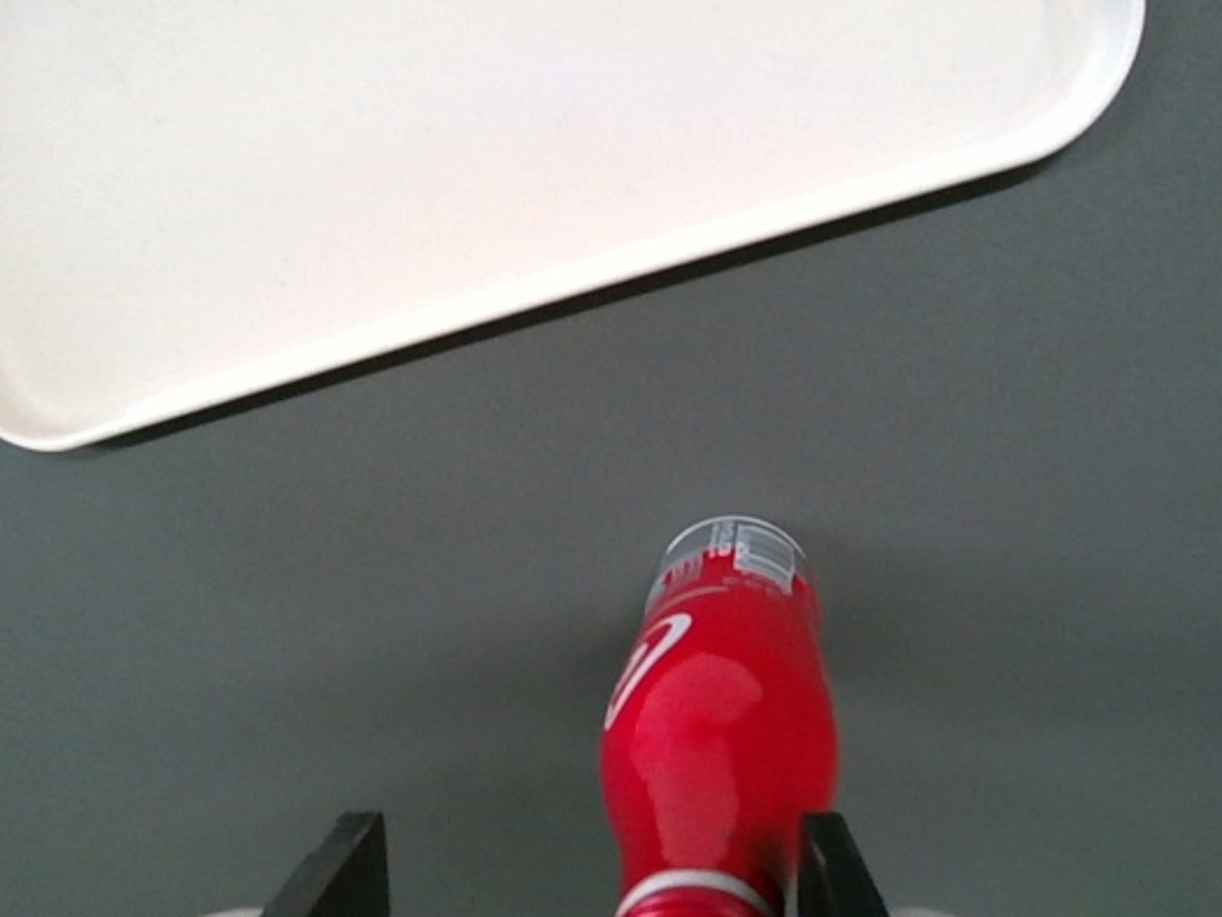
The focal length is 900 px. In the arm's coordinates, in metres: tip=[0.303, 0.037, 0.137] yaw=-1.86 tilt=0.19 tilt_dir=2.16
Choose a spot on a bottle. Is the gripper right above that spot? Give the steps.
Bottle: at (722, 743)
Where the gripper would land: (604, 769)
Gap right in the image ≈ 0.023 m
Gap up in the image ≈ 0.009 m
Image right, in the arm's axes = (cos(yaw), sin(yaw)) = (cos(-1.86), sin(-1.86)) = (-0.285, -0.958)
Image up, in the arm's axes = (-sin(yaw), cos(yaw)) = (0.958, -0.285)
Move = gap right × image right + gap up × image up = 0.023 × (-0.285, -0.958) + 0.009 × (0.958, -0.285) = (0.002, -0.025) m
New position = tip + move = (0.303, 0.037) + (0.002, -0.025) = (0.305, 0.012) m
Distance to move = √(0.002² + (-0.025)²) = 0.025 m
Lined up (within 0.02 m)? 0.025 ≥ 0.02, so no
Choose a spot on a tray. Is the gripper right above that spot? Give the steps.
Tray: at (173, 196)
Where the gripper would land: (604, 769)
Gap right in the image ≈ -0.155 m
Gap up in the image ≈ 0.123 m
Image right, in the arm's axes = (cos(yaw), sin(yaw)) = (cos(-1.86), sin(-1.86)) = (-0.285, -0.958)
Image up, in the arm's axes = (-sin(yaw), cos(yaw)) = (0.958, -0.285)
Move = gap right × image right + gap up × image up = -0.155 × (-0.285, -0.958) + 0.123 × (0.958, -0.285) = (0.162, 0.113) m
New position = tip + move = (0.303, 0.037) + (0.162, 0.113) = (0.465, 0.150) m
Distance to move = √(0.162² + 0.113²) = 0.198 m
Lined up (within 0.02 m)? 0.198 ≥ 0.02, so no
